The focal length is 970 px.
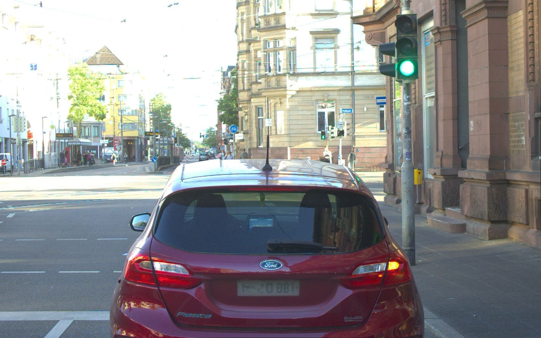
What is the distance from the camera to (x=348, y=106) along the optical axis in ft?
205

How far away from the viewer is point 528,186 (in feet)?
45.1

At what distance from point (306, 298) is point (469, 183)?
12796mm

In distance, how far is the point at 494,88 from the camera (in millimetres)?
14516

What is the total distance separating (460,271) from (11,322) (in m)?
5.48

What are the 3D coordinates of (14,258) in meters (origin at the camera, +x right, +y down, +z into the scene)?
(-3.61, 1.31, 13.70)

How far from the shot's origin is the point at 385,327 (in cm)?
472

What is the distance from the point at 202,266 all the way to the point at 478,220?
37.2ft

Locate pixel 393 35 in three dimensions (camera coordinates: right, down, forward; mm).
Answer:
(3135, -3252, 24216)

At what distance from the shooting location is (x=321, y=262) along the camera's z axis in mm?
4658

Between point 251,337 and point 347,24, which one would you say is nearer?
point 251,337

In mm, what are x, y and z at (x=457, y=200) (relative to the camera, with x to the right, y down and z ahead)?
(3330, 603, 17011)

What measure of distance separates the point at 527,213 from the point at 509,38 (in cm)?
263

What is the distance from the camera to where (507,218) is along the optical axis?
46.6 ft

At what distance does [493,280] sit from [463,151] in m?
6.67

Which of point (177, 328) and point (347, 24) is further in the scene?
point (347, 24)

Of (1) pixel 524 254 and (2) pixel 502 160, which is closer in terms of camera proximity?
(1) pixel 524 254

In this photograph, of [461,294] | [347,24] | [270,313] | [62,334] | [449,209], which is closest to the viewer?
[270,313]

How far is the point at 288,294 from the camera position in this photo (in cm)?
468

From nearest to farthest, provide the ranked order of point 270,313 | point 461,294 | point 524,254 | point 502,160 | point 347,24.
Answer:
point 270,313, point 461,294, point 524,254, point 502,160, point 347,24

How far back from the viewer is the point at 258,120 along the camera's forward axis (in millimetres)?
77362

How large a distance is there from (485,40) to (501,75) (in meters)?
0.82

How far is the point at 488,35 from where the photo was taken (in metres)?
14.7
